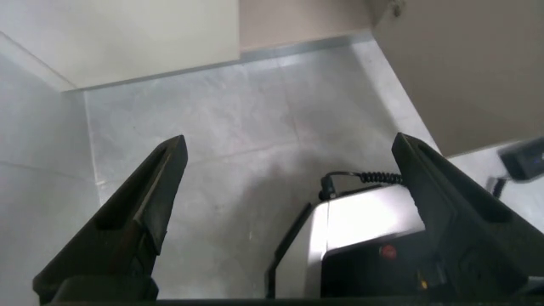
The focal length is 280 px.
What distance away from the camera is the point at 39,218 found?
19.80 inches

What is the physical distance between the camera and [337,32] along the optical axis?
0.727 meters

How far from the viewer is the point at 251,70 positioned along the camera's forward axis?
2.679ft

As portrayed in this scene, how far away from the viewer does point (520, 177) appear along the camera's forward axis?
2.647 ft

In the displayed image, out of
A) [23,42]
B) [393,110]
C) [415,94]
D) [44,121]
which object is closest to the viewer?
[23,42]

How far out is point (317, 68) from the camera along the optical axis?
84.1cm

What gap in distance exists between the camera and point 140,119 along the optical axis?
0.759 metres

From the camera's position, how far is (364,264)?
0.519 metres

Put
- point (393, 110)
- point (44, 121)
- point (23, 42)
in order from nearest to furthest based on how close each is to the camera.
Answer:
1. point (23, 42)
2. point (44, 121)
3. point (393, 110)

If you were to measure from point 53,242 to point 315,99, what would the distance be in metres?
0.707

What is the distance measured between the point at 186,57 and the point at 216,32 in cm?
10.2

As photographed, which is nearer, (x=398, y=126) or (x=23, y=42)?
(x=23, y=42)

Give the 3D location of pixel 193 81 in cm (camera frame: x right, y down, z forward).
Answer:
(-21.3, -21.1, 79.3)

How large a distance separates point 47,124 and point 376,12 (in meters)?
0.841

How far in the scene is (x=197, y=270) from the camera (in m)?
0.702

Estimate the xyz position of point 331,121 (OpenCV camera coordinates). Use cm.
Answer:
(18.6, -10.0, 81.5)

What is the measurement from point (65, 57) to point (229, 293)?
632 millimetres

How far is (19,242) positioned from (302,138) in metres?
0.638

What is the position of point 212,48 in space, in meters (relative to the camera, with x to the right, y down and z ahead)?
(-0.127, -0.241, 0.630)

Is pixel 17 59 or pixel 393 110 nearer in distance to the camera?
pixel 17 59

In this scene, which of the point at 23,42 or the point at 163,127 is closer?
the point at 23,42

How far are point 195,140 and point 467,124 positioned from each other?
2.152 ft

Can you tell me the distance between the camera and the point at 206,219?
2.394 ft
